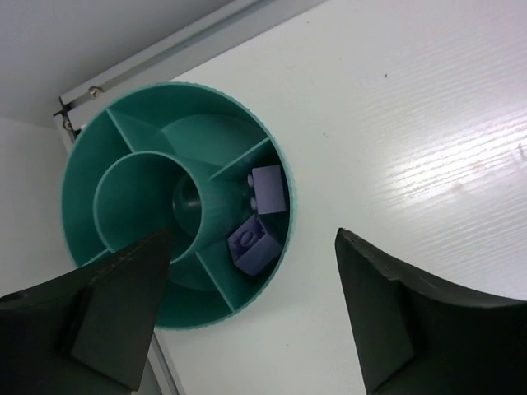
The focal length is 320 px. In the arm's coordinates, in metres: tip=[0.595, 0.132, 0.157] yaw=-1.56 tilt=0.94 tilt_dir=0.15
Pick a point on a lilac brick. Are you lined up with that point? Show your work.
Lilac brick: at (253, 246)
Going straight down, the gripper lands at: (280, 230)
Error right in the image ≈ -0.016 m
Error up in the image ≈ -0.010 m
Image right, in the arm's axes = (cos(yaw), sin(yaw)) = (cos(-1.56), sin(-1.56)) = (0.011, -1.000)
Image up, in the arm's axes = (-sin(yaw), cos(yaw)) = (1.000, 0.011)
Move = error right × image right + error up × image up = -0.016 × (0.011, -1.000) + (-0.010) × (1.000, 0.011) = (-0.010, 0.016) m
Goal = tip + move = (0.595, 0.132) + (-0.010, 0.016) = (0.585, 0.148) m
Distance to move = √((-0.010)² + 0.016²) = 0.019 m
Lined up (within 0.02 m)? 0.019 < 0.02, so yes
